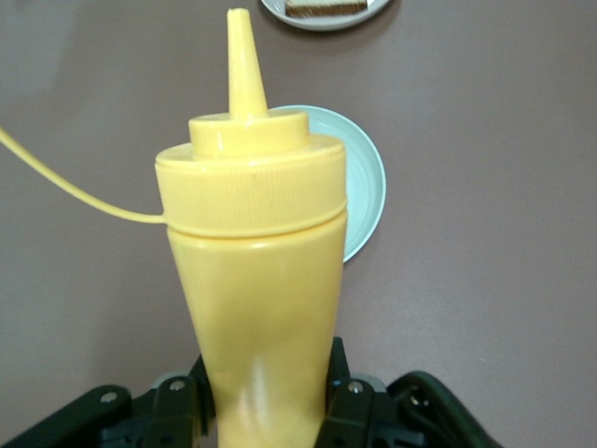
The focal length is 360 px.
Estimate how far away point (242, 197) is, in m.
0.081
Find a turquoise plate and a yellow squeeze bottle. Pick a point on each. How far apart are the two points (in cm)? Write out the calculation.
Turquoise plate: at (366, 175), depth ≈ 37.8 cm
Yellow squeeze bottle: at (254, 191), depth ≈ 8.1 cm
Offset in the image plane ≈ 9.1 cm
Depth offset = 37.8 − 8.1 = 29.7 cm
Total distance = √(offset in the image plane² + depth offset²) = √(9.1² + 29.7²) = 31.1 cm
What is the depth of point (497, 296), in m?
0.331
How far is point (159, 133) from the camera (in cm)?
45.1
